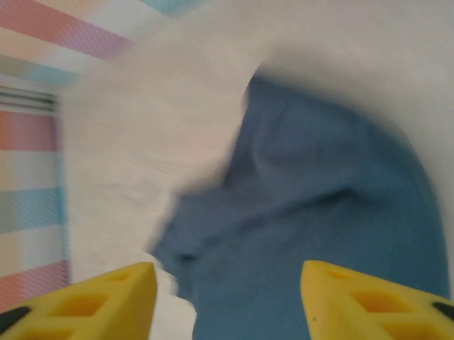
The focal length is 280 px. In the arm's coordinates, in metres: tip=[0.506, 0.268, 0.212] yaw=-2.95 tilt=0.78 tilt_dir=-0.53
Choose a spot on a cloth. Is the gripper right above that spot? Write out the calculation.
Cloth: at (319, 185)
Spot straight below the gripper: (351, 215)
Error right in the image ~ -0.023 m
Error up in the image ~ 0.025 m
Image right, in the arm's axes = (cos(yaw), sin(yaw)) = (cos(-2.95), sin(-2.95)) = (-0.982, -0.190)
Image up, in the arm's axes = (-sin(yaw), cos(yaw)) = (0.190, -0.982)
Move = error right * image right + error up * image up = -0.023 * (-0.982, -0.190) + 0.025 * (0.190, -0.982) = (0.027, -0.020) m
Target = tip + move = (0.506, 0.268) + (0.027, -0.020) = (0.533, 0.248) m
Length of the move = sqrt(0.027**2 + (-0.020)**2) = 0.034 m
Lined up (within 0.02 m)? 0.034 >= 0.02, so no
